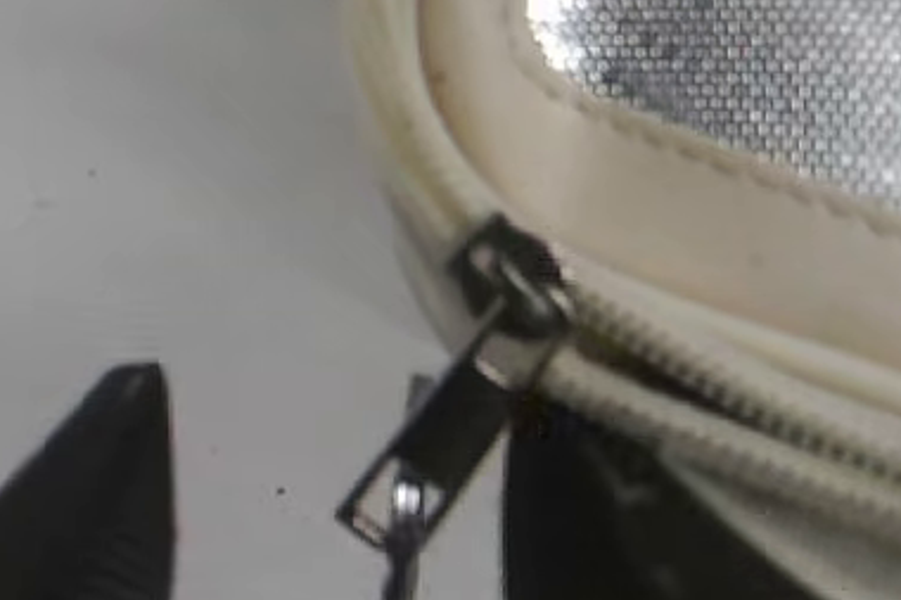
**To get my fingers lined up with the thin cream zipper track, which way and how far do I move sideways? Tell me briefly.**
Roughly 4.2 cm right.

**How big a vertical shift, in the tool frame, aims the gripper at the thin cream zipper track? Tell me briefly.**
Go 1.8 cm up.

**How far away does the thin cream zipper track sit from the point where this was shot? Tell me briefly.**
Somewhere near 9.3 cm.

